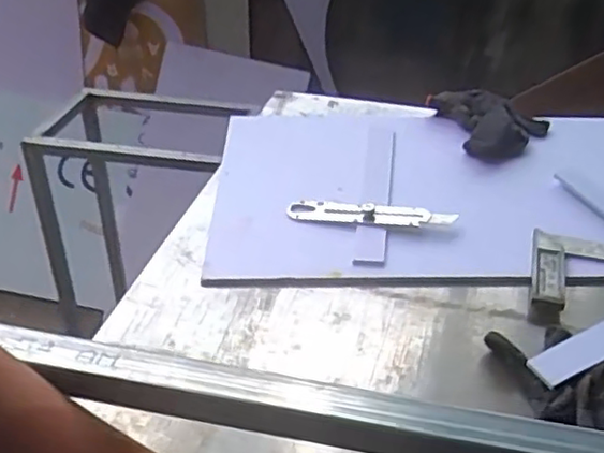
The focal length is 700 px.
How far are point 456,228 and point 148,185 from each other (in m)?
1.101

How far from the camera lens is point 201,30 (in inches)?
59.44

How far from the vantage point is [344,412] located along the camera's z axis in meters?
0.303

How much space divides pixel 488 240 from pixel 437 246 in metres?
0.047

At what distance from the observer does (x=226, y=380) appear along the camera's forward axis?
0.318 metres

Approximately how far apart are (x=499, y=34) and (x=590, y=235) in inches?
40.77

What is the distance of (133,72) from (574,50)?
3.191ft

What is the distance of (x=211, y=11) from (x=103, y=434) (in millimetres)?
1278

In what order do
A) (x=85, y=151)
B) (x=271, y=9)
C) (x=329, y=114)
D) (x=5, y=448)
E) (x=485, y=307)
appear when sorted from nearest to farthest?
(x=5, y=448)
(x=485, y=307)
(x=329, y=114)
(x=85, y=151)
(x=271, y=9)

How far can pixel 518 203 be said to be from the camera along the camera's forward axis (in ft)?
2.164

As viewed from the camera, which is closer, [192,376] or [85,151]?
[192,376]

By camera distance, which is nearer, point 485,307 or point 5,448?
point 5,448

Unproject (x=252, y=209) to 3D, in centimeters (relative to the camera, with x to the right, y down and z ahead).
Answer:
(-4.6, -1.6, 67.0)

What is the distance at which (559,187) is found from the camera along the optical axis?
0.690 m

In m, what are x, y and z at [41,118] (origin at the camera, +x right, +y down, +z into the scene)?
(-0.582, -0.242, 1.635)

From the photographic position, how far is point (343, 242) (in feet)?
2.070

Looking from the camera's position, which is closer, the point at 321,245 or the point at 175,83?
the point at 321,245

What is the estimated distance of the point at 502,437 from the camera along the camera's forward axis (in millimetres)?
288

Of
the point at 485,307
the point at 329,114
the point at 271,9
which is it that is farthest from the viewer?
the point at 271,9

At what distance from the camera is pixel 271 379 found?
31.8 cm

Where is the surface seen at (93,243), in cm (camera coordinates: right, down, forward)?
(-47.5, 3.8, 166.4)

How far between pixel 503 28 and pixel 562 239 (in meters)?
1.040

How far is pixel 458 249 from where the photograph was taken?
24.43 inches
